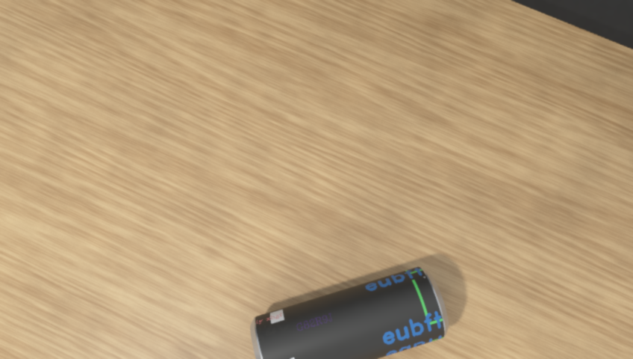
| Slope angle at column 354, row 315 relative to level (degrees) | 18 |
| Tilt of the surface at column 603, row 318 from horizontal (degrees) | 0 |
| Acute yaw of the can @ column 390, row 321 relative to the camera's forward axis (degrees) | 73 |
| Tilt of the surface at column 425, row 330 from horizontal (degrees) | 36 |
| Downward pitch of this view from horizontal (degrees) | 78 |
